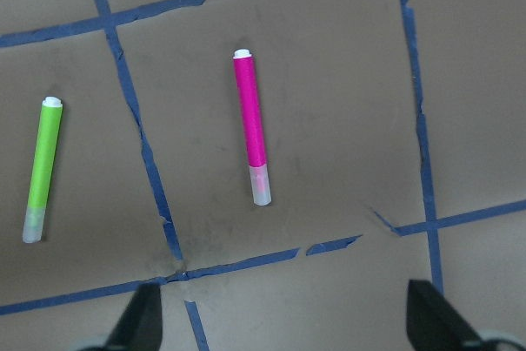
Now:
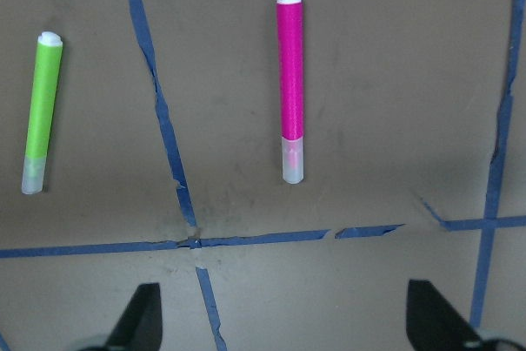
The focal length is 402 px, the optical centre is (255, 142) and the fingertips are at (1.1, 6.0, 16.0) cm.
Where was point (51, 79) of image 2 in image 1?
[52, 136]
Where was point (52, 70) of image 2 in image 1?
[53, 127]
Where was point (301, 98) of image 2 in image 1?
[261, 131]
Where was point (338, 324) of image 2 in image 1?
[320, 343]
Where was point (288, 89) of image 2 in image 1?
[249, 124]
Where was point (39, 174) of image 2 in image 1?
[39, 223]
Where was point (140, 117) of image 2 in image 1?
[129, 162]
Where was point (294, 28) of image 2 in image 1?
[248, 76]
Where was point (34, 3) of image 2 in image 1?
[39, 75]
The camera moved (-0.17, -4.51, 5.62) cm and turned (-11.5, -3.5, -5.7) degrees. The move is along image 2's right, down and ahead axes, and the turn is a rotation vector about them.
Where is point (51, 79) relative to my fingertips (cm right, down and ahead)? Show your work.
Same point in image 1: (52, 136)
Lens distortion: small
Without the rotation = (52, 136) rotated by (11.5, 3.5, 5.7) degrees = (82, 36)
Shift in y = 36 - 79 = -43 px
Pixels from centre = 36 - 142 = -106 px
Depth = (focal length * move down - pixels from centre * move ahead) / shift = (402 * (-4.51) - (-106) * 5.62) / (-43) = (-1813.02 - (-595.72)) / (-43) = -1217.3 / (-43) = 28.3 cm
Right of the camera = (x - centre x) * depth / focal length = (51 - 255) * 28.3 / 402 = -14.4 cm
Down from the camera = (y - centre y) * depth / focal length = (79 - 142) * 28.3 / 402 = -4.4 cm
From the fingertips = (right, down, depth) - fingertips = (-14.4, -4.4, 28.3) - (1.1, 6.0, 16.0) = (-15.5, -10.4, 12.3) cm
Would closing now pinch that exact spot? no
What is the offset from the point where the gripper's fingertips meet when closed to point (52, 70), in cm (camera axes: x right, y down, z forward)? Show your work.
Same point in image 1: (53, 127)
Lens distortion: small
Without the rotation = (53, 127) rotated by (11.5, 3.5, 5.7) degrees = (83, 27)
Shift in y = 27 - 70 = -43 px
Pixels from centre = 27 - 142 = -115 px
Depth = (focal length * move down - pixels from centre * move ahead) / shift = (402 * (-4.51) - (-115) * 5.62) / (-43) = (-1813.02 - (-646.3)) / (-43) = -1166.72 / (-43) = 27.1 cm
Right of the camera = (x - centre x) * depth / focal length = (52 - 255) * 27.1 / 402 = -13.7 cm
Down from the camera = (y - centre y) * depth / focal length = (70 - 142) * 27.1 / 402 = -4.9 cm
From the fingertips = (right, down, depth) - fingertips = (-13.7, -4.9, 27.1) - (1.1, 6.0, 16.0) = (-14.8, -10.9, 11.1) cm
Would closing now pinch that exact spot? no
